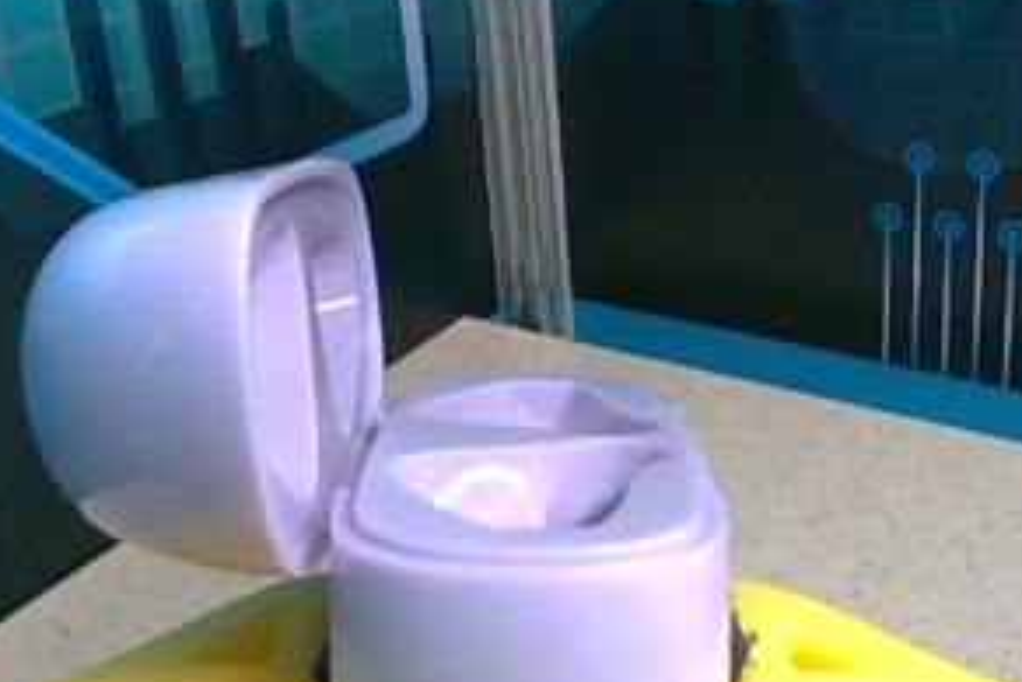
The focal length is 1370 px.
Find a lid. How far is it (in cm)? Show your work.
Pixel: (204, 347)
Endpoints: (182, 188), (229, 566)
Size in pixels = √((229 − 182)² + (566 − 188)²) = 381 px
Physical size ≈ 2.0 cm
Depth = focal length × physical size / size in pixels = 1370 × 2.0 / 381 = 7.2 cm
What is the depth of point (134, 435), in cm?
6.7
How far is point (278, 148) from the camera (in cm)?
77.5
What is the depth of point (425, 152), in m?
0.882
